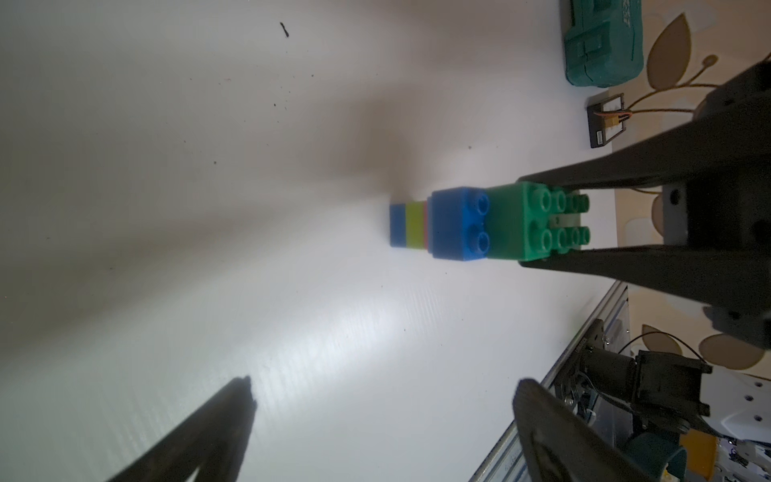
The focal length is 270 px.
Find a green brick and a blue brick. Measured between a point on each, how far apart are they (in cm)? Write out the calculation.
Green brick: pixel (534, 226), depth ≈ 13.1 cm
Blue brick: pixel (459, 238), depth ≈ 14.4 cm
Offset across the image ≈ 3.3 cm
Depth offset = 14.4 − 13.1 = 1.3 cm
Total distance = √(offset across the image² + depth offset²) = √(3.3² + 1.3²) = 3.5 cm
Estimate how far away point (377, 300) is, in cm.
20.8
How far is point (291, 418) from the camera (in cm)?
17.1
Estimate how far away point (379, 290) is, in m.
0.209
